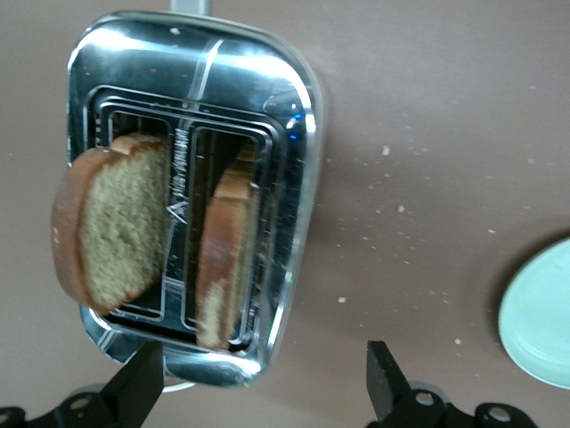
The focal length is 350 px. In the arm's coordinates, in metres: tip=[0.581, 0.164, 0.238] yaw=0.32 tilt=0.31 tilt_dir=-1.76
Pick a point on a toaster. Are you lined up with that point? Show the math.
Toaster: pixel (208, 82)
Spot straight below the gripper: (285, 282)
Gap right in the image ≈ -0.038 m
Gap up in the image ≈ 0.120 m
Image right, in the arm's axes = (cos(yaw), sin(yaw)) = (cos(0.32), sin(0.32)) = (0.949, 0.315)
Image up, in the arm's axes = (-sin(yaw), cos(yaw)) = (-0.315, 0.949)
Move = gap right · image right + gap up · image up = -0.038 · (0.949, 0.315) + 0.120 · (-0.315, 0.949) = (-0.074, 0.102) m
New position = tip + move = (0.581, 0.164) + (-0.074, 0.102) = (0.507, 0.266) m
Distance to move = √((-0.074)² + 0.102²) = 0.126 m
Lined up (within 0.02 m)? 0.126 ≥ 0.02, so no
